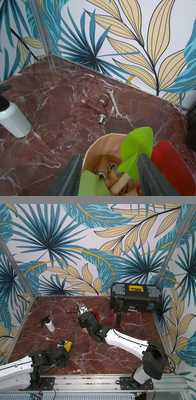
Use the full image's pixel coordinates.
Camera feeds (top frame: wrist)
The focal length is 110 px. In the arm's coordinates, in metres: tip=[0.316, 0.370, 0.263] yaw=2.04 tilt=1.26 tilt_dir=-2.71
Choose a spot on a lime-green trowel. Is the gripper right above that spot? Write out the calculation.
Lime-green trowel: at (137, 145)
Where the gripper would land: (100, 187)
Offset right in the image ≈ 0.068 m
Offset up in the image ≈ 0.062 m
Image right, in the arm's axes = (cos(yaw), sin(yaw)) = (cos(2.04), sin(2.04)) = (-0.452, 0.892)
Image up, in the arm's axes = (-sin(yaw), cos(yaw)) = (-0.892, -0.452)
Move = offset right × image right + offset up × image up = 0.068 × (-0.452, 0.892) + 0.062 × (-0.892, -0.452) = (-0.086, 0.033) m
Goal = tip + move = (0.316, 0.370) + (-0.086, 0.033) = (0.230, 0.403) m
Distance to move = √((-0.086)² + 0.033²) = 0.092 m
Lined up (within 0.02 m)? 0.092 ≥ 0.02, so no
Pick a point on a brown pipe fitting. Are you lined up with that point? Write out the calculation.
Brown pipe fitting: at (96, 106)
Where the gripper would land: (100, 187)
Offset right in the image ≈ -0.027 m
Offset up in the image ≈ 0.236 m
Image right, in the arm's axes = (cos(yaw), sin(yaw)) = (cos(2.04), sin(2.04)) = (-0.452, 0.892)
Image up, in the arm's axes = (-sin(yaw), cos(yaw)) = (-0.892, -0.452)
Move = offset right × image right + offset up × image up = -0.027 × (-0.452, 0.892) + 0.236 × (-0.892, -0.452) = (-0.198, -0.131) m
Goal = tip + move = (0.316, 0.370) + (-0.198, -0.131) = (0.118, 0.239) m
Distance to move = √((-0.198)² + (-0.131)²) = 0.237 m
Lined up (within 0.02 m)? 0.237 ≥ 0.02, so no
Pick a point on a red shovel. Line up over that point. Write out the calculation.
Red shovel: at (169, 161)
Where the gripper would land: (100, 187)
Offset right in the image ≈ 0.090 m
Offset up in the image ≈ 0.019 m
Image right, in the arm's axes = (cos(yaw), sin(yaw)) = (cos(2.04), sin(2.04)) = (-0.452, 0.892)
Image up, in the arm's axes = (-sin(yaw), cos(yaw)) = (-0.892, -0.452)
Move = offset right × image right + offset up × image up = 0.090 × (-0.452, 0.892) + 0.019 × (-0.892, -0.452) = (-0.058, 0.072) m
Goal = tip + move = (0.316, 0.370) + (-0.058, 0.072) = (0.258, 0.442) m
Distance to move = √((-0.058)² + 0.072²) = 0.092 m
Lined up before moving (within 0.02 m)? 0.092 ≥ 0.02, so no
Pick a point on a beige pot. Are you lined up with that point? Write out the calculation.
Beige pot: at (103, 142)
Where the gripper would land: (100, 187)
Offset right in the image ≈ 0.000 m
Offset up in the image ≈ 0.080 m
Image right, in the arm's axes = (cos(yaw), sin(yaw)) = (cos(2.04), sin(2.04)) = (-0.452, 0.892)
Image up, in the arm's axes = (-sin(yaw), cos(yaw)) = (-0.892, -0.452)
Move = offset right × image right + offset up × image up = 0.000 × (-0.452, 0.892) + 0.080 × (-0.892, -0.452) = (-0.071, -0.036) m
Goal = tip + move = (0.316, 0.370) + (-0.071, -0.036) = (0.245, 0.334) m
Distance to move = √((-0.071)² + (-0.036)²) = 0.080 m
Lined up (within 0.02 m)? 0.080 ≥ 0.02, so no
